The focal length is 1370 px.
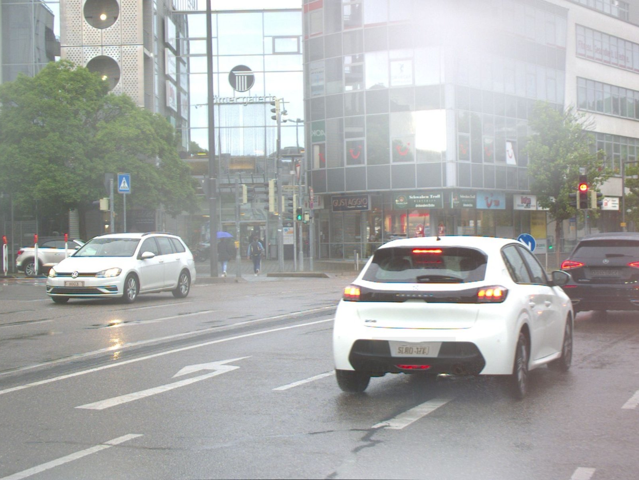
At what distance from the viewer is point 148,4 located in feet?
250

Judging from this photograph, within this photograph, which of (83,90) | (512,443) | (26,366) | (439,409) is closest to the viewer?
(512,443)

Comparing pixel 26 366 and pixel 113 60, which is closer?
pixel 26 366

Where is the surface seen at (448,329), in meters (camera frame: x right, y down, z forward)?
(1.09, 0.75, 11.58)

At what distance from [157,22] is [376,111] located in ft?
44.7

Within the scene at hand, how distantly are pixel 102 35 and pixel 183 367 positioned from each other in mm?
63613

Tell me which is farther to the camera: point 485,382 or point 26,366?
point 26,366

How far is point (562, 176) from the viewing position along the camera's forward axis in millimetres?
79843

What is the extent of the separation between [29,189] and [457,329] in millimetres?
57343

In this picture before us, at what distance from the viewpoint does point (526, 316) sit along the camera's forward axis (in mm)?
11783

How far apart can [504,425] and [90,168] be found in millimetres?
57338

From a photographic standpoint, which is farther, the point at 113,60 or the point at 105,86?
the point at 113,60

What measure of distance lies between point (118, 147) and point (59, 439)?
195ft

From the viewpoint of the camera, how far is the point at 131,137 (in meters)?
68.3

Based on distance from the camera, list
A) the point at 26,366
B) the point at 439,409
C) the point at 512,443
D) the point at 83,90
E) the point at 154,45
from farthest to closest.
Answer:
the point at 154,45 > the point at 83,90 > the point at 26,366 > the point at 439,409 > the point at 512,443

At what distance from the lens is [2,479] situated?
8.34m

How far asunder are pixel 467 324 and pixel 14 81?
2782 inches

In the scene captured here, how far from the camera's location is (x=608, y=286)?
21524 millimetres

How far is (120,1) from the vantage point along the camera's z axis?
3104 inches

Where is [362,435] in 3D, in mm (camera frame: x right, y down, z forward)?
(369, 1652, 11654)

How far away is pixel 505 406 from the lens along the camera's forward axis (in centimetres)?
1159

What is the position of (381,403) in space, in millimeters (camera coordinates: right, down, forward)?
(539, 1406, 11864)

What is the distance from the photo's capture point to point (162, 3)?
258ft
